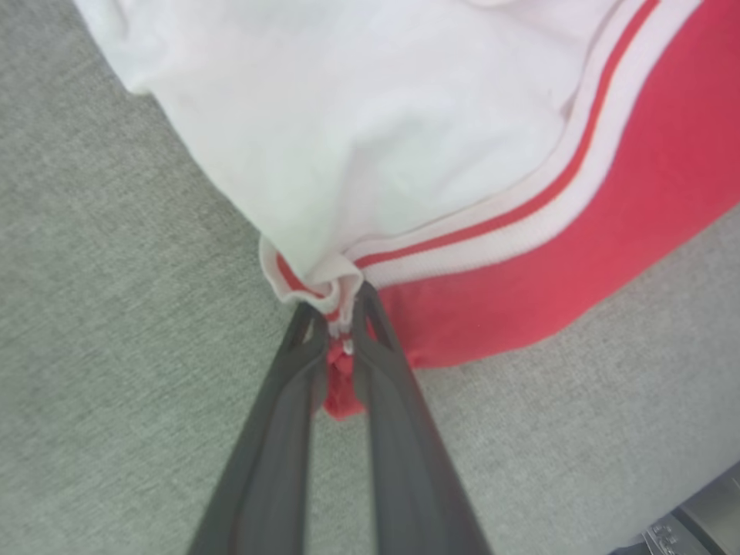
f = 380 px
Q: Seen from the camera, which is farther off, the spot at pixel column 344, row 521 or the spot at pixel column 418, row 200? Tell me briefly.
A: The spot at pixel column 344, row 521 sits farther back.
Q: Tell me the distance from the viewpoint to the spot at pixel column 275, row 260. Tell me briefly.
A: The camera is 10.2 cm from the spot at pixel column 275, row 260.
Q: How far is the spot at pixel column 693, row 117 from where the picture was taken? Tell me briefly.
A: About 11.0 cm from the camera.
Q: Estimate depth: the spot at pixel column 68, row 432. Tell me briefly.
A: Maybe 10.6 cm.
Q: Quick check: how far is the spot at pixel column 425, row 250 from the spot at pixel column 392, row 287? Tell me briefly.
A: It's about 1.4 cm.
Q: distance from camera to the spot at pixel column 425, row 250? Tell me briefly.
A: The spot at pixel column 425, row 250 sits about 10.9 cm away.
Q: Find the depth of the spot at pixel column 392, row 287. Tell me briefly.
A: Roughly 11.0 cm from the viewpoint.
